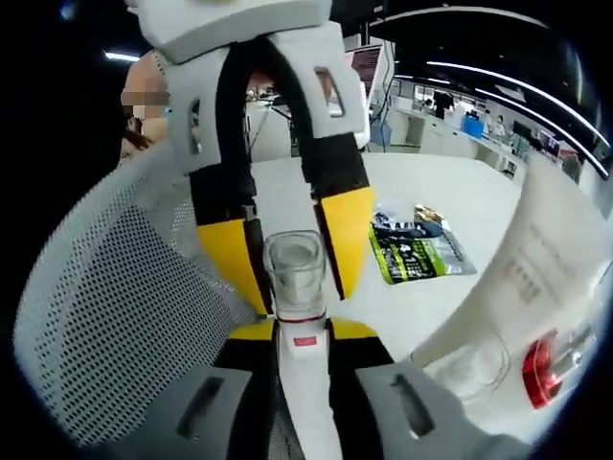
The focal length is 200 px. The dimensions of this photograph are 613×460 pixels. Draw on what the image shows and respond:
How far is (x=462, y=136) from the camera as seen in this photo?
174.7 cm

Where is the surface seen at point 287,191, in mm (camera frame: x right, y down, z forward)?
(-32, -73, 380)

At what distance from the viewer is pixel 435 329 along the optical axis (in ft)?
0.52

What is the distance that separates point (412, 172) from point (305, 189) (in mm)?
313

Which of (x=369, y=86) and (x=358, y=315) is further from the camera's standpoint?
(x=369, y=86)

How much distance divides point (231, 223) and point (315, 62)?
7.5 cm

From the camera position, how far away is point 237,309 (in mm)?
195

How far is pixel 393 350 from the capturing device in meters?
0.15

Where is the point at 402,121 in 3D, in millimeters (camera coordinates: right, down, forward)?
(1692, -1863, 2822)

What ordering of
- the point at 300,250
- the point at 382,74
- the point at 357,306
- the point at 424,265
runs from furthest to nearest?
the point at 382,74, the point at 424,265, the point at 357,306, the point at 300,250

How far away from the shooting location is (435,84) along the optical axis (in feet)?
10.81

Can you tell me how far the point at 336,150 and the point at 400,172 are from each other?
18.89 inches

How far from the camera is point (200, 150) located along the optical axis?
0.226 ft

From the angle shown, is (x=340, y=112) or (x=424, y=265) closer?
(x=340, y=112)

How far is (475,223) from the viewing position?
29.7 cm

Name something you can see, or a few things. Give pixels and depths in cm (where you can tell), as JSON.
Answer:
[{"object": "pouch", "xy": [545, 268]}, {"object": "collar", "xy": [541, 369]}, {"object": "clear cap", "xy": [296, 268]}, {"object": "white table", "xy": [451, 191], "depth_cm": 40.0}]

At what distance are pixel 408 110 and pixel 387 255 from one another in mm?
3606

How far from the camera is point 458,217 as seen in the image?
316 mm
